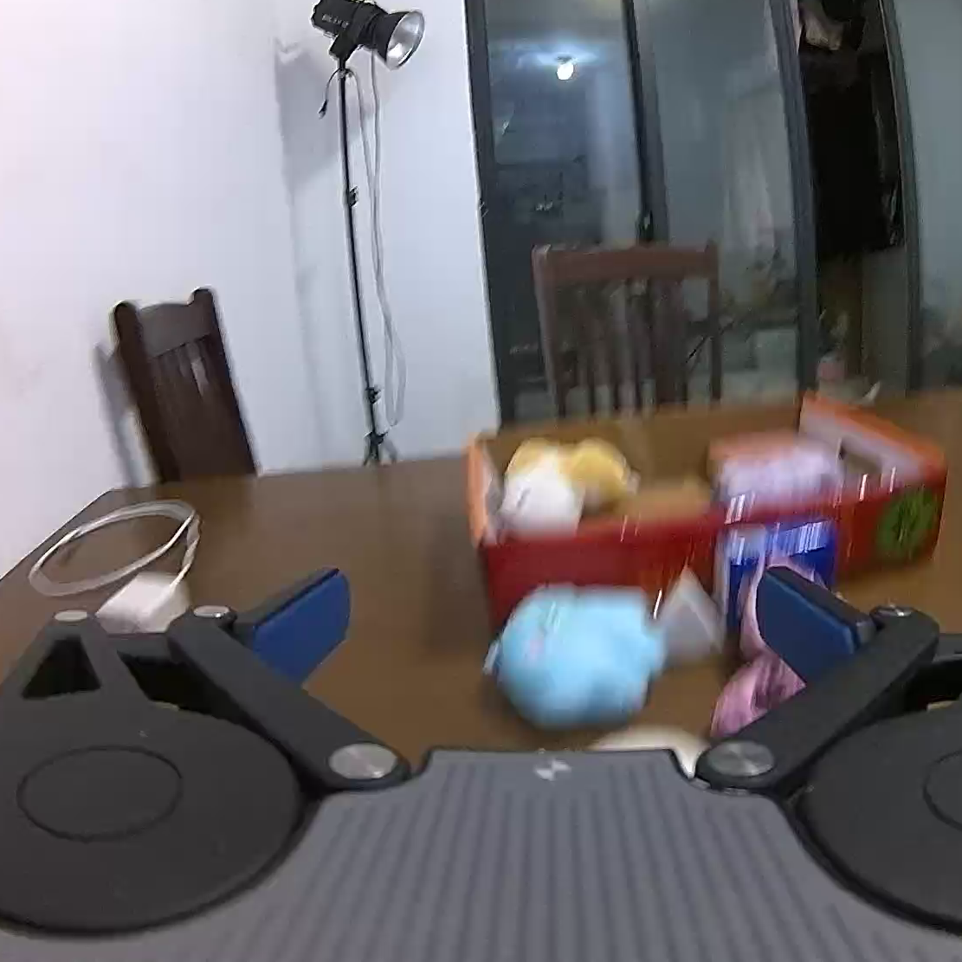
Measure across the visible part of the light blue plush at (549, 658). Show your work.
Real span ~ 9.4 cm
Edge pixels: (487, 658), (665, 658)
Span in pixels = 665 - 487 = 178 px
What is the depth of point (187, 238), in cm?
105.2
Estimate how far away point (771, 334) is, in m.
2.319
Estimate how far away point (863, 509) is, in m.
0.389
